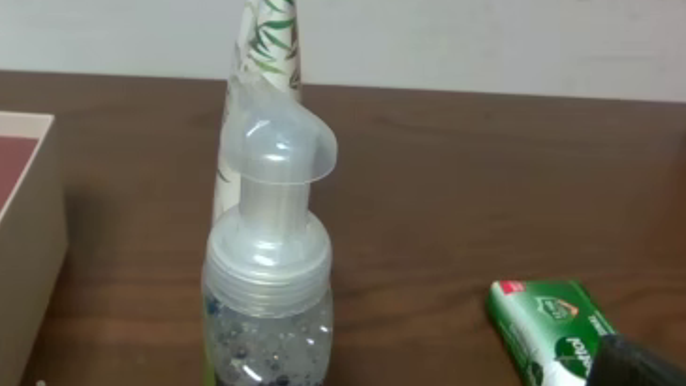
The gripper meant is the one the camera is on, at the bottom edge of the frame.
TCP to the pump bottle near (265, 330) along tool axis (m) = 0.08
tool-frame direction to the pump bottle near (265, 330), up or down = down
